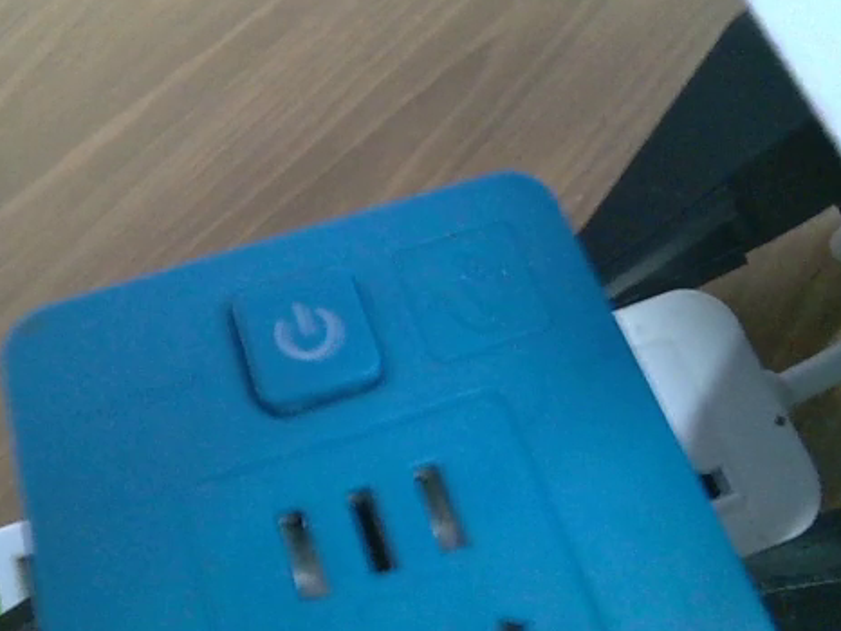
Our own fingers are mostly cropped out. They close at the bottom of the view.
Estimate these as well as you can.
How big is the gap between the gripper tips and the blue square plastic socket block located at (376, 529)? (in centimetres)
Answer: 3.8 cm.
